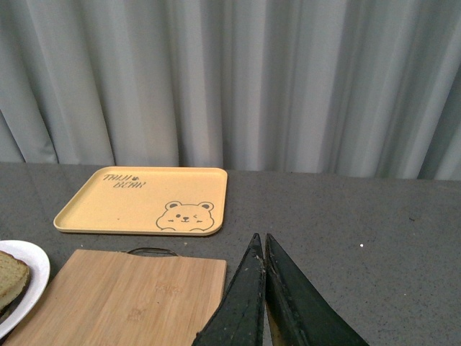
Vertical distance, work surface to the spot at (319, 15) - 34.0 cm.
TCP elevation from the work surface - 27.1 cm.
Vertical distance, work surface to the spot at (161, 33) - 30.9 cm.
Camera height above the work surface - 34.1 cm.
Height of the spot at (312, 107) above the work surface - 16.2 cm.
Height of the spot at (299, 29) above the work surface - 31.4 cm.
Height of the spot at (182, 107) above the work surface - 15.4 cm.
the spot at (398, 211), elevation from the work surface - 0.0 cm.
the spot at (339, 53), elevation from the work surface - 27.4 cm.
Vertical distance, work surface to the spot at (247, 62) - 25.2 cm.
